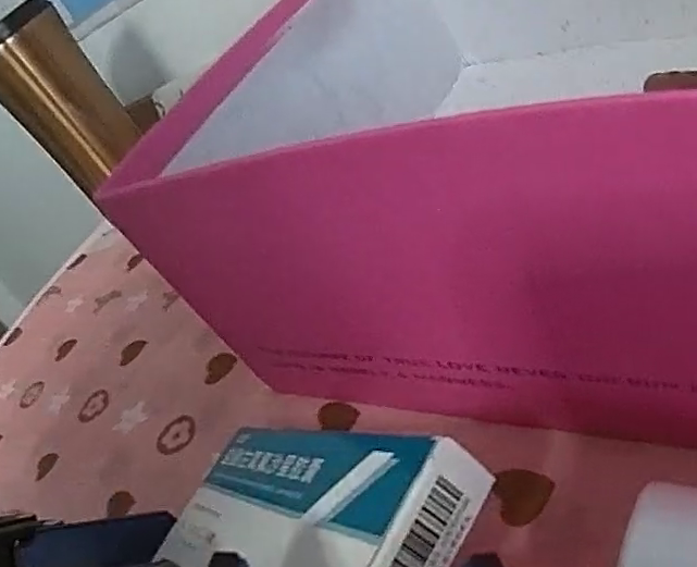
**Depth-wise, which is further back, point column 302, row 333 or point column 531, row 180?**
point column 302, row 333

**distance camera point column 213, row 340**
around 315 mm

**Farther one, point column 228, row 402 or point column 300, row 323?**
point column 228, row 402

**Is point column 112, row 335 at less than 800 mm from the camera? Answer yes or no.**
yes

**What distance is point column 571, row 23 from the camera at?**
around 329 mm

**Measure the straight-line distance from point column 571, row 23 to point column 302, row 333.**
around 238 mm

